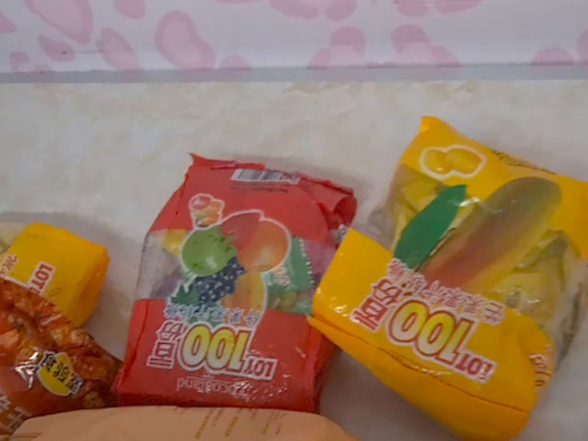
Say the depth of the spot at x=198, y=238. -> Roughly 41 centimeters.
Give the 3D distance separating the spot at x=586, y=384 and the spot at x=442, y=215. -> Close to 13 centimeters.
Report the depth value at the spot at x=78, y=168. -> It's about 58 centimeters away.
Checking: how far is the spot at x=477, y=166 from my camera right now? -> Approximately 35 centimeters.
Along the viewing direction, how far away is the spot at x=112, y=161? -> 57 centimeters from the camera.
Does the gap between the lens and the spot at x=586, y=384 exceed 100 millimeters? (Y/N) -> Y.
